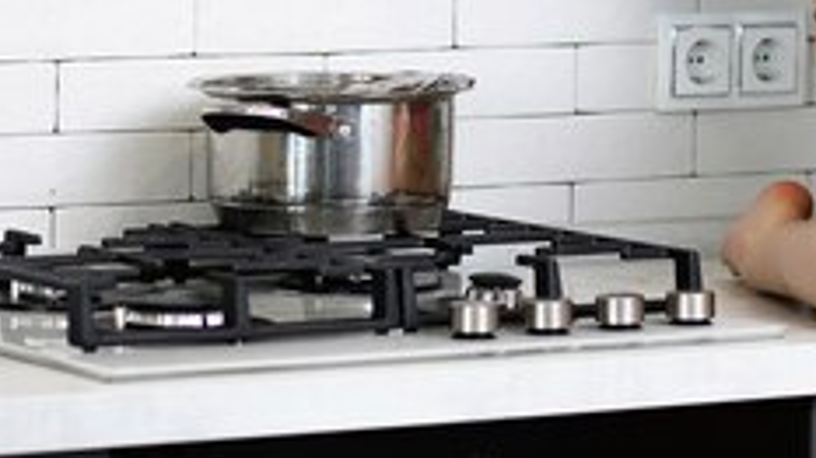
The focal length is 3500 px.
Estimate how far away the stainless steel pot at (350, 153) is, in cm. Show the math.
Edges: (195, 86), (472, 86)
Real span ≈ 25.8 cm
Span in pixels = 472 − 195 = 277 px
Depth = focal length × real span ÷ span in pixels = 3500 × 25.8 ÷ 277 = 326.0 cm
